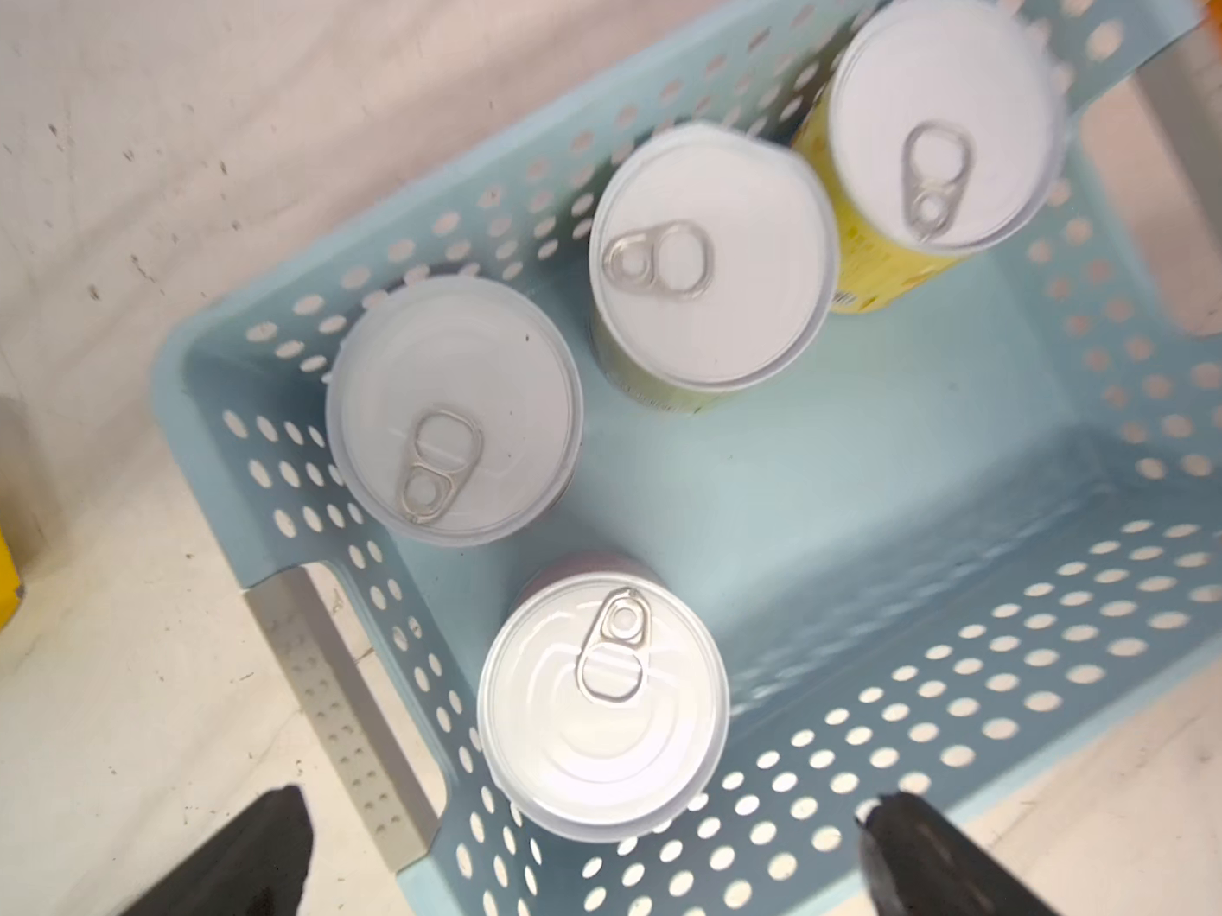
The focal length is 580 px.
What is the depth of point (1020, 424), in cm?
24.3
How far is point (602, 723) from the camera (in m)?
0.176
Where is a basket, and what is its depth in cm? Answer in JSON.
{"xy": [975, 530], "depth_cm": 24.1}
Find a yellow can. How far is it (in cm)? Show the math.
Position in the image: (934, 137)
Edge pixels: (826, 189), (1048, 65)
Span in pixels = √((1048 - 826)² + (189 - 65)²) = 254 px
Actual span ≈ 7.8 cm
Distance from the camera = focal length · actual span / span in pixels = 580 · 7.8 / 254 = 17.8 cm
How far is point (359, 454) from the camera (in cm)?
17.1
